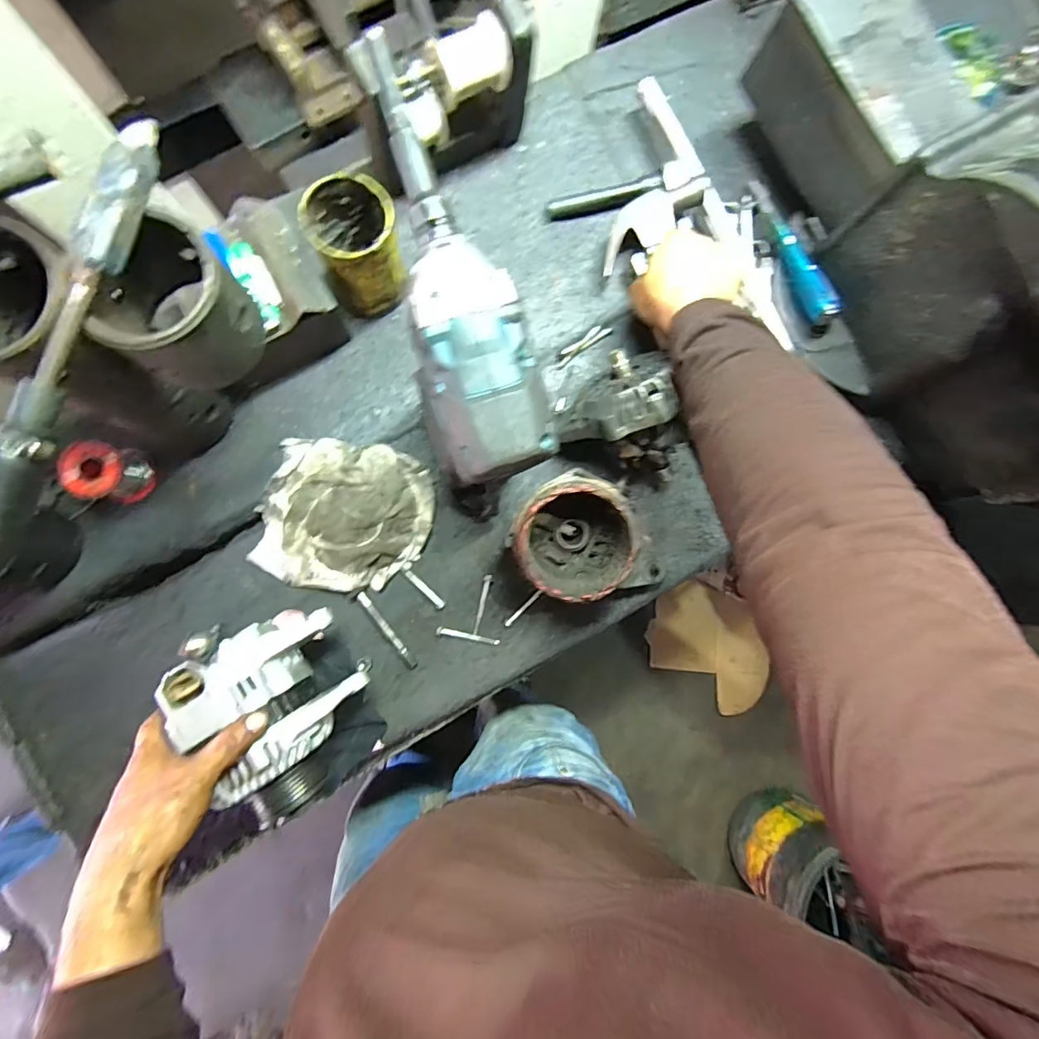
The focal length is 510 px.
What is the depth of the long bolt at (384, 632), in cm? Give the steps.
Edges: (357, 592), (414, 668)
Real size ≈ 10.0 cm
Size in the image = √((414 − 357)² + (668 − 592)²) = 95 px
Distance = focal length × real size ÷ size in the image = 510 × 10.0 ÷ 95 = 53.7 cm
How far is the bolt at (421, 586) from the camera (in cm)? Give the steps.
Edges: (403, 569), (444, 608)
Real size ≈ 6.0 cm
Size in the image = √((444 − 403)² + (608 − 569)²) = 57 px
Distance = focal length × real size ÷ size in the image = 510 × 6.0 ÷ 57 = 53.7 cm
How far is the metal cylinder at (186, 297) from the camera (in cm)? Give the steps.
Edges: (106, 285), (254, 370)
Real size ≈ 11.7 cm
Size in the image = √((254 − 106)² + (370 − 285)²) = 171 px
Distance = focal length × real size ÷ size in the image = 510 × 11.7 ÷ 171 = 34.9 cm
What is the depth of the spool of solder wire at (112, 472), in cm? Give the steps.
Edges: (56, 468), (156, 475)
Real size ≈ 9.8 cm
Size in the image = √((156 − 56)² + (475 − 468)²) = 100 px
Distance = focal length × real size ÷ size in the image = 510 × 9.8 ÷ 100 = 50.0 cm
